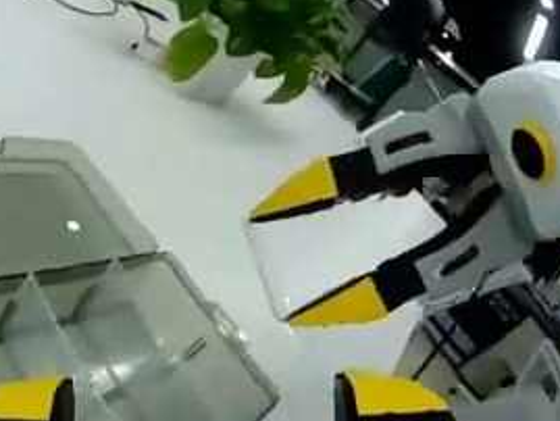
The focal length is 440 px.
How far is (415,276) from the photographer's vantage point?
0.670 ft

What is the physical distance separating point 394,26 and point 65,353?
2.197m

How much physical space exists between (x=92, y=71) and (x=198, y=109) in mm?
198

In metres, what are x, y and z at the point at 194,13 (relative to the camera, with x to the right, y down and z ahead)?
(-0.119, -0.292, 0.597)

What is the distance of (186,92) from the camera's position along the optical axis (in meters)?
0.662

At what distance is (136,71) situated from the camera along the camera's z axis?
59.9cm

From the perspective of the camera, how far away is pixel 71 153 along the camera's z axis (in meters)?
0.296

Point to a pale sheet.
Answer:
[346, 257]

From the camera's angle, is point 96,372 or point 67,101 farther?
point 67,101

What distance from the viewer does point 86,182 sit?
28.8 centimetres

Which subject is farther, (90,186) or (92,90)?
(92,90)

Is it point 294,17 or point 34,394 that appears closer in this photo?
point 34,394

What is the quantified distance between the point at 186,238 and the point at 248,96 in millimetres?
646

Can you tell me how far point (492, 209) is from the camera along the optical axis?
0.203 m

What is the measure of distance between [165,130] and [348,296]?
38.3 cm

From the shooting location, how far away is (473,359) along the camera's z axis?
2867 mm

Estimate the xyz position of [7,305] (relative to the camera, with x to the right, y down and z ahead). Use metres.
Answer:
(-0.128, 0.048, 0.177)

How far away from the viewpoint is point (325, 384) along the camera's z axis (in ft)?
1.201
